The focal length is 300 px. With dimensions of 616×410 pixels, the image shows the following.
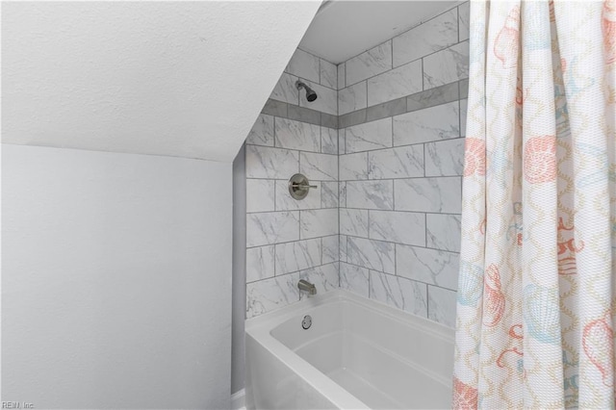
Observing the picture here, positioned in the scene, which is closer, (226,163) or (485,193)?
(485,193)

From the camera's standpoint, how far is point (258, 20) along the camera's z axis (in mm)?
977

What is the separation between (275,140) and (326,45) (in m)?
0.72

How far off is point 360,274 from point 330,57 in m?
1.50

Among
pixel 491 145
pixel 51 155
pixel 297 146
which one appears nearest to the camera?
pixel 491 145

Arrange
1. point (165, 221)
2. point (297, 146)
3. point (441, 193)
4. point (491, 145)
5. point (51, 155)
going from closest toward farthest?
1. point (491, 145)
2. point (51, 155)
3. point (165, 221)
4. point (441, 193)
5. point (297, 146)

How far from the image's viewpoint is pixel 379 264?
1896 mm

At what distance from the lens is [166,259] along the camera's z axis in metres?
1.29

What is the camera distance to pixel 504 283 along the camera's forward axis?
0.76m

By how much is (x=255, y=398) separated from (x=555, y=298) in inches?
60.7

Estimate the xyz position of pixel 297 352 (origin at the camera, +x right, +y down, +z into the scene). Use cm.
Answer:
(-6, 90, 181)

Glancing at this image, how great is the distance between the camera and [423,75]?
1.67 meters

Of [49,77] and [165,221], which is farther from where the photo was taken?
[165,221]

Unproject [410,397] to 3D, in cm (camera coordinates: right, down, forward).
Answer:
(57, 106, 165)

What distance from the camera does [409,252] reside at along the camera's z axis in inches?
68.6

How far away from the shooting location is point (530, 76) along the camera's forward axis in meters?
0.70

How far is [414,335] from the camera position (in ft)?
5.52

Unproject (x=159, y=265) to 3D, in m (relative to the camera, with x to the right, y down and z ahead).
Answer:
(-0.64, 0.26, 1.28)

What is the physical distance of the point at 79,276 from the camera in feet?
3.65

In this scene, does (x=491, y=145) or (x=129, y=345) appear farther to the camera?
(x=129, y=345)

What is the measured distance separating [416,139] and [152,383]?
5.79 feet

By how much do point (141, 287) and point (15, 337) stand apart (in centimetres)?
39

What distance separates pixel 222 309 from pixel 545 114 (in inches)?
56.7
